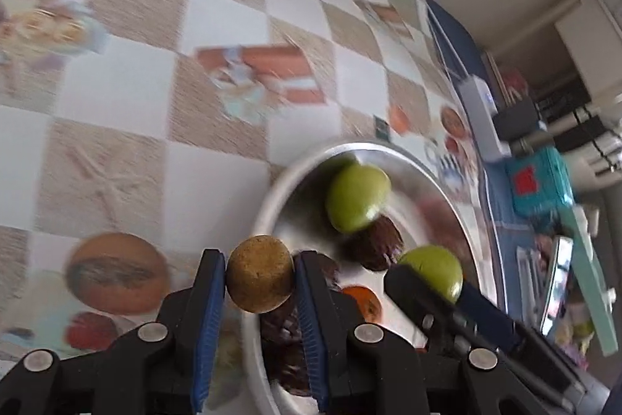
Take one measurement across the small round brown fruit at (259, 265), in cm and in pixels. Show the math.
Actual size ≈ 2.6 cm
Opposite edges: (259, 235), (259, 313)
Size in pixels = 313 - 235 = 78 px
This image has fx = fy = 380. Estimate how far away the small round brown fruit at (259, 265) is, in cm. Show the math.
Depth = focal length · actual size / size in pixels = 380 · 2.6 / 78 = 12.7 cm
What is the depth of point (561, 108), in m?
0.501
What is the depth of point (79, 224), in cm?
16.3
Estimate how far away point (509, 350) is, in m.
0.124
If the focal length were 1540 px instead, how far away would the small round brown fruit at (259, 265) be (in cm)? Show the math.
Depth = focal length · actual size / size in pixels = 1540 · 2.6 / 78 = 51.3 cm
